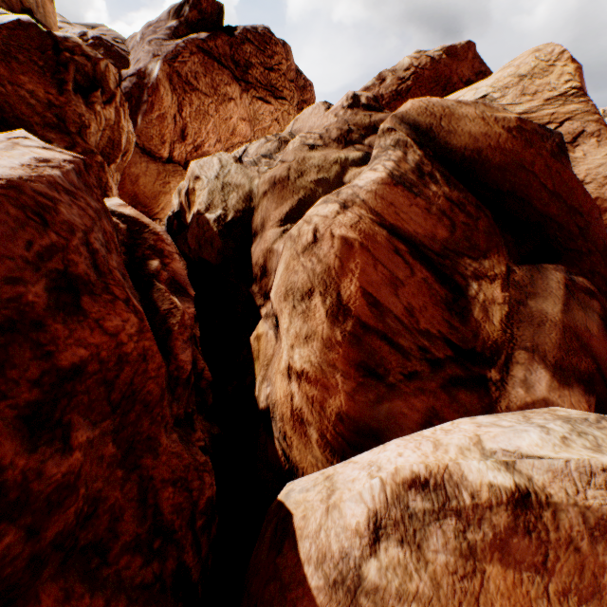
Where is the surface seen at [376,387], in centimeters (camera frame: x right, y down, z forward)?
(123, 143, 516)

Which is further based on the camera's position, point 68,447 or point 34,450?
point 68,447

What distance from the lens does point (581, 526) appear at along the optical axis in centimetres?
241

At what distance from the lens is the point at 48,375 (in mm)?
2361

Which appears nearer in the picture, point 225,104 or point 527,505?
point 527,505

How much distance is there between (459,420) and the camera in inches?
151

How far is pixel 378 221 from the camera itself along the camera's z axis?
6125mm

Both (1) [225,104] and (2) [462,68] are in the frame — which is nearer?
(1) [225,104]

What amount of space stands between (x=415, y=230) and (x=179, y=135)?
25448 millimetres

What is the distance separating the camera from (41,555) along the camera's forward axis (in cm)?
228

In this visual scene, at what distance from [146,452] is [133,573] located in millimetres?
1126

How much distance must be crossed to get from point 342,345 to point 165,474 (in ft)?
10.1

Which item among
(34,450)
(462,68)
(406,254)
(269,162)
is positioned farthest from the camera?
(462,68)

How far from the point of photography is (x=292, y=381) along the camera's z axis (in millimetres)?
5262

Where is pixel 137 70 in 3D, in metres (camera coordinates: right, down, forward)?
(-12.92, -18.08, 23.56)

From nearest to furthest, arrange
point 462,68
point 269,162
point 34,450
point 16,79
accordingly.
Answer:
1. point 34,450
2. point 16,79
3. point 269,162
4. point 462,68

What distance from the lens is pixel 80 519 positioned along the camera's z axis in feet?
8.73

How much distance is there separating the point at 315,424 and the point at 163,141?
27140mm

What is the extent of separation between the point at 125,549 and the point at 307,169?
8.75 meters

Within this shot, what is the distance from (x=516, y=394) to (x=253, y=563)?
16.6 feet

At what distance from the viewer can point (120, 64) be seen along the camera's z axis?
2561cm

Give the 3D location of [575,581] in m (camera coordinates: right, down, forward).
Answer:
(2.17, 2.22, 2.43)

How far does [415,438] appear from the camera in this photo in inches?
139
